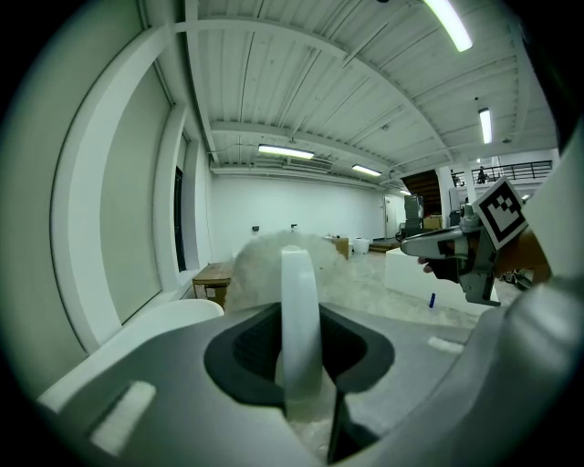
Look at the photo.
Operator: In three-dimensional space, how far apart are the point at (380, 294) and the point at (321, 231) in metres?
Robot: 2.80 m.
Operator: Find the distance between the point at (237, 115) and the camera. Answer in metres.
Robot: 1.73 m.
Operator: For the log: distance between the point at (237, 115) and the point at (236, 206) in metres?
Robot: 2.08 m.
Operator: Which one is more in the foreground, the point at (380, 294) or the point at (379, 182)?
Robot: The point at (380, 294).
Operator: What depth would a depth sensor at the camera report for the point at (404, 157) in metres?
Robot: 2.93 m.
